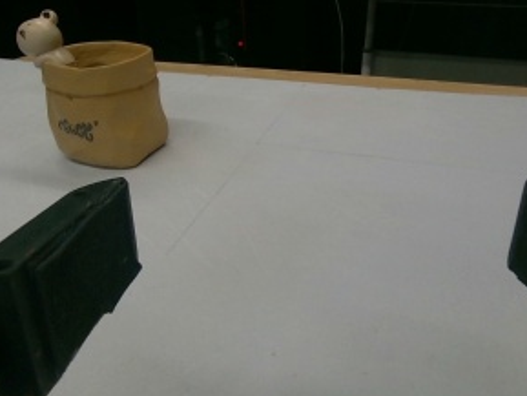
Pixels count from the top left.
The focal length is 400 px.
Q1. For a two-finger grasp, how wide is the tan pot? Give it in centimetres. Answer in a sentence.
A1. It's about 7.9 cm across.

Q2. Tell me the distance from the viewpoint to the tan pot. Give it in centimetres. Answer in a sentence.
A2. I'd estimate 26.5 cm.

